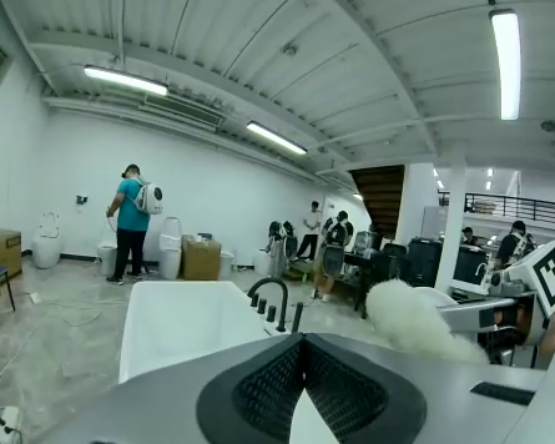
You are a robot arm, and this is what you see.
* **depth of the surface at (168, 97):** 2.397 m.
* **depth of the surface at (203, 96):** 2.611 m.
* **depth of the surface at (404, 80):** 1.469 m.
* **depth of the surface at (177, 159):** 3.291 m.
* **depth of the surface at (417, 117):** 1.778 m.
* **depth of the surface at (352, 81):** 1.842 m.
